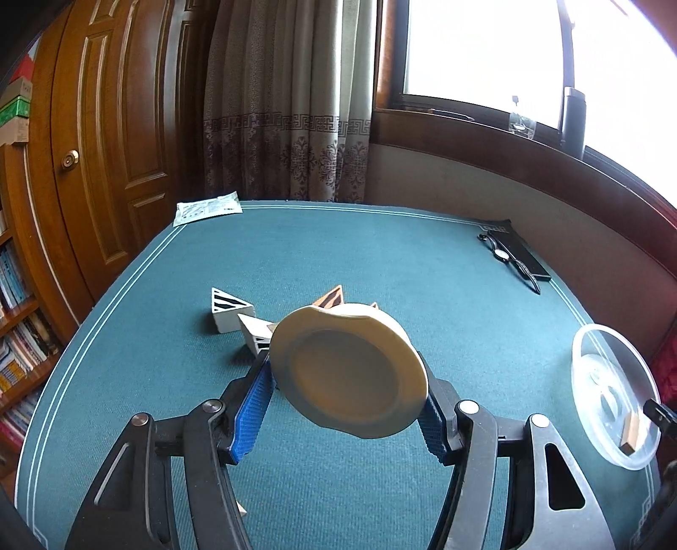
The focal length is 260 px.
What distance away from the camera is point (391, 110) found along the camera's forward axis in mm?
599

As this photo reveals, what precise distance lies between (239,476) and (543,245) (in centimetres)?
71.9

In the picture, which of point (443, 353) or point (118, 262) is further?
point (118, 262)

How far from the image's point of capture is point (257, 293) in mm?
297

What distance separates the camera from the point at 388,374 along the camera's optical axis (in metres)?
0.085

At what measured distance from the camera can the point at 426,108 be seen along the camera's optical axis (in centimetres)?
59.8

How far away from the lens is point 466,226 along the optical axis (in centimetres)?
50.1

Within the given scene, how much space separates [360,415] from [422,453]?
4.67 inches

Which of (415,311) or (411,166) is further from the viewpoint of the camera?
(411,166)

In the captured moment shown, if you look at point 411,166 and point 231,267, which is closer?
point 231,267

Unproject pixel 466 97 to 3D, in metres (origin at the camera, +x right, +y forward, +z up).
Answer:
(0.368, 0.535, 0.544)

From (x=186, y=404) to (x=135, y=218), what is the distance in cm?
94.9

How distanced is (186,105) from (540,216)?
123.5 cm

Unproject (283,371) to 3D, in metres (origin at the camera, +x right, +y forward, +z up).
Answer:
(-0.022, 0.097, -0.034)

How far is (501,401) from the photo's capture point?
194mm

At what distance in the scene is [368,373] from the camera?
3.45 inches

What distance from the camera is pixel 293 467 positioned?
15.1cm

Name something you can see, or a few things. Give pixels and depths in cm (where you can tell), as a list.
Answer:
- wristwatch (501, 254): 40.4 cm
- clear round plastic tray (614, 394)
- white packet (207, 210): 46.8 cm
- green table (381, 254): 38.2 cm
